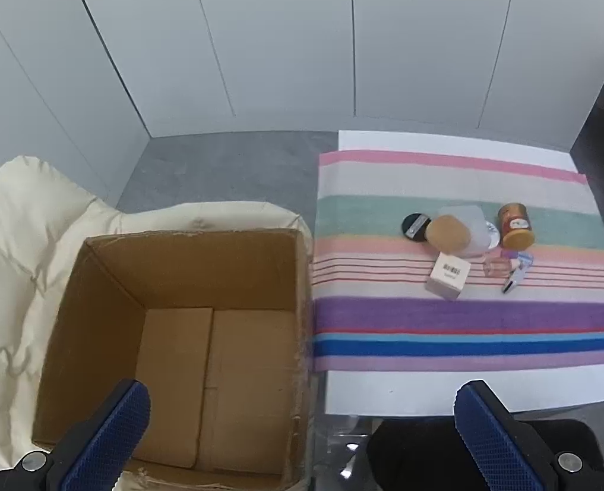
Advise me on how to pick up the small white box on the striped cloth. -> Grip it gently by two opposite sides so it doesn't get crushed, and avoid knocking the items beside it.
Judging from the image, how far is the box @ (448, 274) from pixel (160, 238) in m? -> 0.396 metres
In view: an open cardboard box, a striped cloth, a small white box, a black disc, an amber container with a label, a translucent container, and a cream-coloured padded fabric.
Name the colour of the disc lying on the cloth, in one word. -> Black
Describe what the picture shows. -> An open, empty cardboard box sits beside a striped cloth with a cluster of small containers and other items on it, with pale panels behind and two gripper fingers at the bottom edge.
In this picture, how far from the camera is the jar @ (516, 226) in m? -> 0.521 metres
